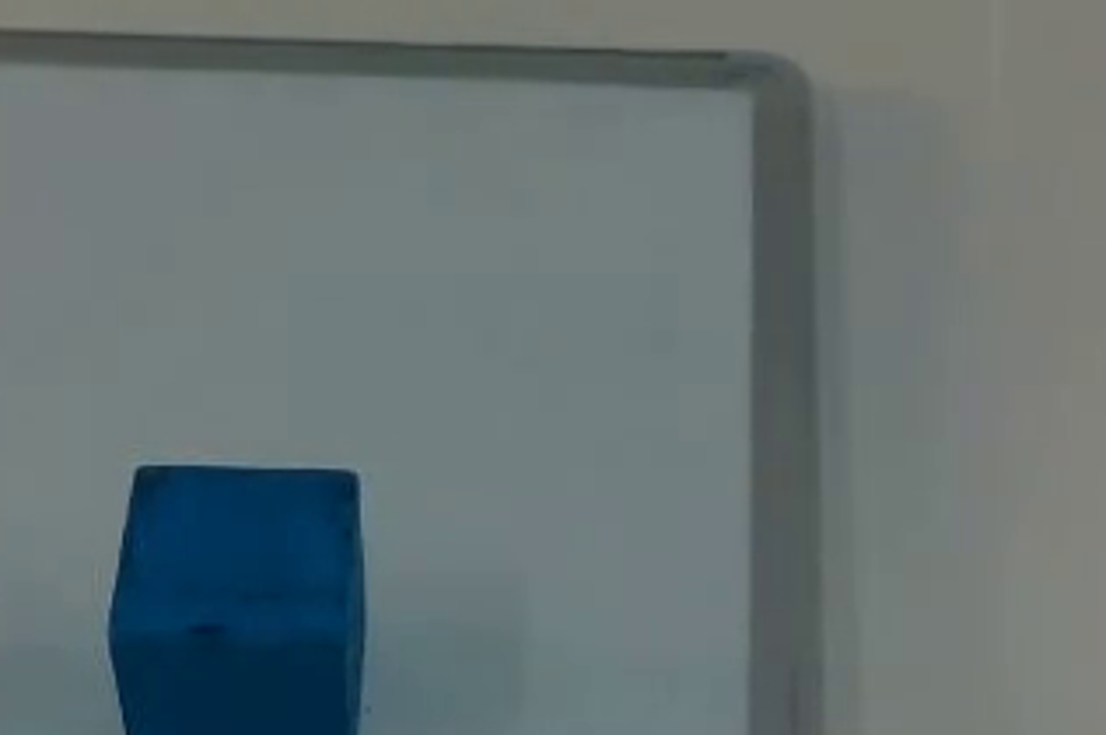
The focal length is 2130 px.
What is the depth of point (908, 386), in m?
0.538
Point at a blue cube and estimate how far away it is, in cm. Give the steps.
Position in the image: (239, 607)
Endpoints: (110, 623), (362, 623)
Span in the image = 362 - 110 = 252 px
Physical span: about 5.1 cm
Distance = focal length * physical span / span in the image = 2130 * 5.1 / 252 = 43.1 cm
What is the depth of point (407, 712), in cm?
47.3
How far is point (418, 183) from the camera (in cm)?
59.4
